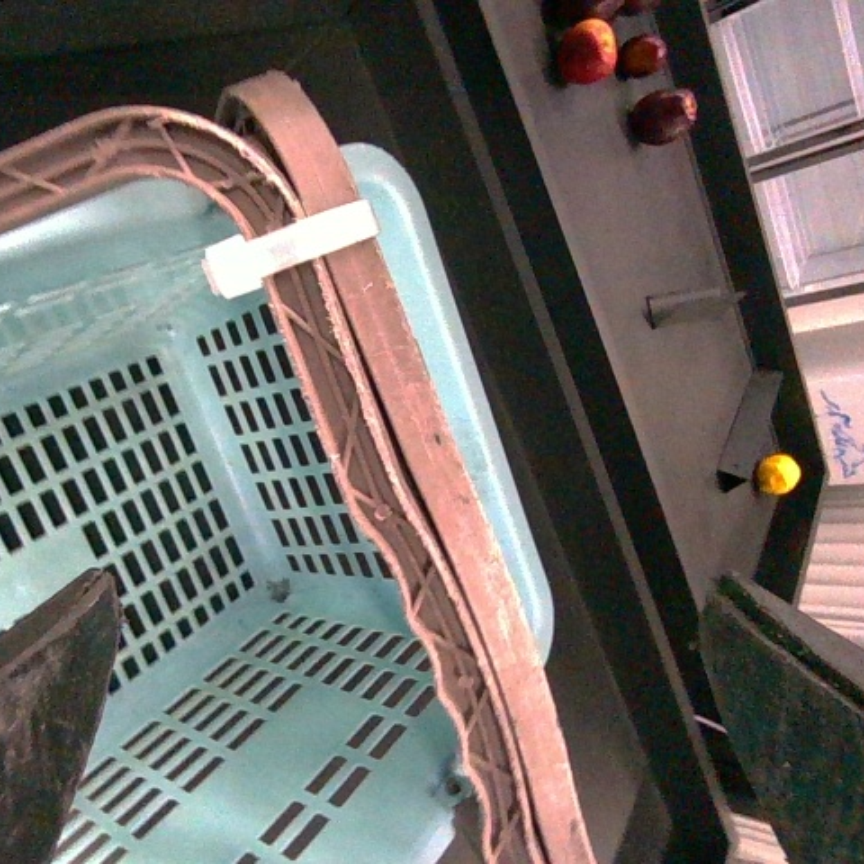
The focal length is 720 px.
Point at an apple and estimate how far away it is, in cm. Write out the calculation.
Location: (585, 54)
Endpoints: (558, 51), (616, 51)
Size in pixels = 616 - 558 = 58 px
Real size: about 6.8 cm
Depth = focal length * real size / size in pixels = 720 * 6.8 / 58 = 84.4 cm
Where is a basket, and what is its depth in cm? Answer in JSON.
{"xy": [42, 409], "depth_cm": 39.3}
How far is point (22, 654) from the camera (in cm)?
7.8
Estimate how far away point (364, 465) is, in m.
0.15
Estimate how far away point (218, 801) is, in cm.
33.5
